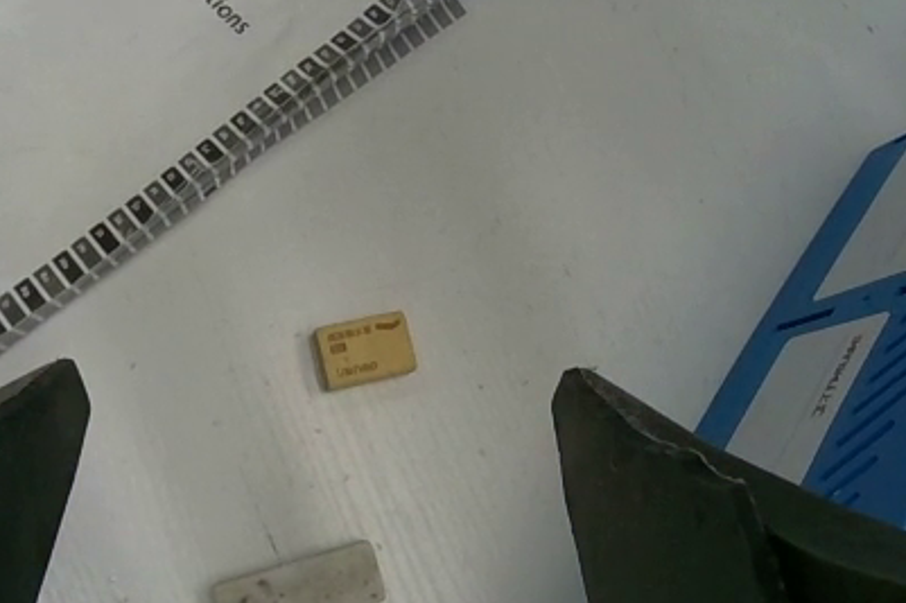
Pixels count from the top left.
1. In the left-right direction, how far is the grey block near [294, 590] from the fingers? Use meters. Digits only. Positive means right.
-0.014
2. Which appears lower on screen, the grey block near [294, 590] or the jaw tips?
The grey block near [294, 590].
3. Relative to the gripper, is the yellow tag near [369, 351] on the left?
No.
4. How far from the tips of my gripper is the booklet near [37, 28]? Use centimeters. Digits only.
23.4
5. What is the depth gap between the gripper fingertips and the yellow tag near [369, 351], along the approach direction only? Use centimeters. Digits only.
9.8
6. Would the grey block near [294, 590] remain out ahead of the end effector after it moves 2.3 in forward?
No.
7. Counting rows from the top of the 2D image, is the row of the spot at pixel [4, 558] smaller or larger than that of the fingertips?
Larger.
